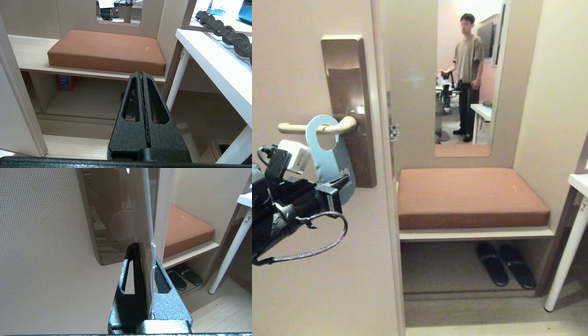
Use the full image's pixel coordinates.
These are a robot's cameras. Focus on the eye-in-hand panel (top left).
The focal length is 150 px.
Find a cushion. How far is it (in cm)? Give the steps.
Position in the image: (106, 50)
Opposite edges: (52, 46), (163, 56)
Apparent size = √((163 − 52)² + (56 − 46)²) = 111 px
Physical size ≈ 66.4 cm
Distance from the camera = focal length × physical size / apparent size = 150 × 66.4 / 111 = 89.7 cm
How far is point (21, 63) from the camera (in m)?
0.859
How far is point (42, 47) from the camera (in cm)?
105.1
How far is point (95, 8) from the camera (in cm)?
107.6
